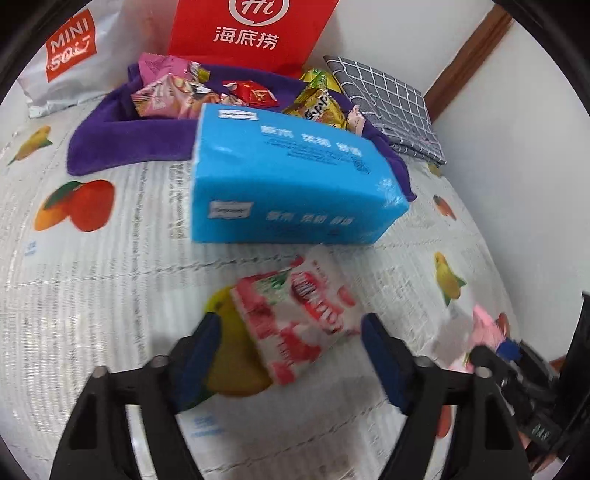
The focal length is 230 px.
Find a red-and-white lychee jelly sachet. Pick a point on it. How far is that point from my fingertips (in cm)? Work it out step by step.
Where the fingertips would meet: pixel (290, 316), depth ≈ 13.1 cm
Red-and-white lychee jelly sachet: pixel (298, 310), depth ≈ 11.9 cm
Forward = object depth - fingertip depth = 11.9 - 13.1 = -1.2 cm
Right of the fingertips ≈ 0.4 cm
Down from the fingertips ≈ -0.6 cm
Distance = √(forward² + right² + down²) = √((-1.2)² + 0.4² + (-0.6)²) = 1.4 cm
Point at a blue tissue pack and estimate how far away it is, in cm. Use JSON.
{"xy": [273, 177], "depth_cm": 11.2}
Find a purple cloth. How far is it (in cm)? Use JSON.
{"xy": [113, 137], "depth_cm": 11.9}
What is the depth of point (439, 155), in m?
0.435
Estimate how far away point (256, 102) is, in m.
0.242
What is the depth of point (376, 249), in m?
0.199
